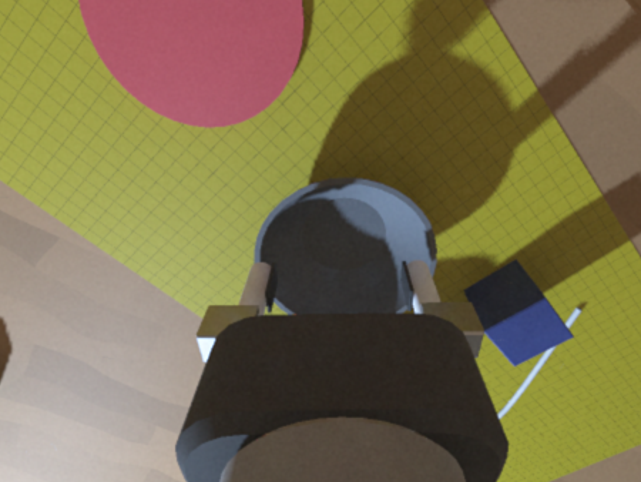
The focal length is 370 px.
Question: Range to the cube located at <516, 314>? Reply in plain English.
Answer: Measured from the camera, the cube located at <516, 314> is 21.3 cm away.

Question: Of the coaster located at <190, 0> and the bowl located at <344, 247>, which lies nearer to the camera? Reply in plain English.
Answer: Of the coaster located at <190, 0> and the bowl located at <344, 247>, the camera is closer to the coaster.

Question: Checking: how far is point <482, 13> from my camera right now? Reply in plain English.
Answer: Along the camera's viewing axis, point <482, 13> is 16.8 cm out.

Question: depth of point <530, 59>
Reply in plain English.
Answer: Point <530, 59> has a depth from the camera of 17.8 cm.

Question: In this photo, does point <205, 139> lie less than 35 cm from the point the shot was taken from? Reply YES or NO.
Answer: YES

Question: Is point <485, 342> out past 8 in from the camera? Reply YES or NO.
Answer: YES

